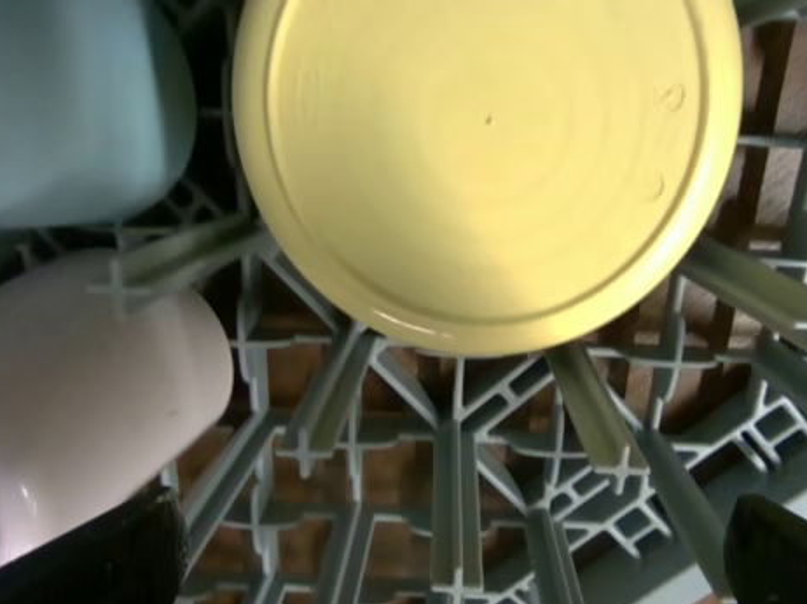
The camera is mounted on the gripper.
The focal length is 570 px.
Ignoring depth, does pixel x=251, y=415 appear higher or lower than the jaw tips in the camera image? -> higher
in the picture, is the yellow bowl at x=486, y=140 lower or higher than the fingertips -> higher
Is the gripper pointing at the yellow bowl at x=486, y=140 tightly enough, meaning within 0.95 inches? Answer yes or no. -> no
